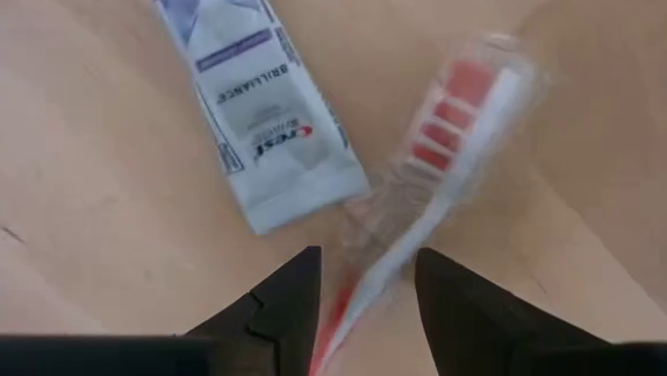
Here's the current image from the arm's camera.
Q1. distance the white-and-blue toothpaste tube at pixel (x=256, y=113) and the red-and-white toothbrush at pixel (x=459, y=113)
Tell me briefly.
A1. Roughly 52 millimetres in a straight line.

Q2. The red-and-white toothbrush at pixel (x=459, y=113) is how far from the camera? Tell me briefly.
A2. Around 95 millimetres.

Q3. Is the white-and-blue toothpaste tube at pixel (x=256, y=113) nearer than 45 millimetres to the camera or not? (Y/N)
A3. N

Q4. Is the spot at (x=316, y=207) at less than 60 millimetres from the camera? (Y/N)
A4. N

Q5. Length of the straight line joining the spot at (x=280, y=168) and the spot at (x=535, y=320)? Tell me briefly.
A5. ~69 millimetres

Q6. As seen in the photo, which lies farther from the camera: the spot at (x=535, y=320) or the spot at (x=120, y=310)? Answer in a sentence.
A6. My answer is the spot at (x=120, y=310).

Q7. Depth estimate for the spot at (x=280, y=168), please. Answer in a sentence.
A7. The camera is 103 millimetres from the spot at (x=280, y=168).

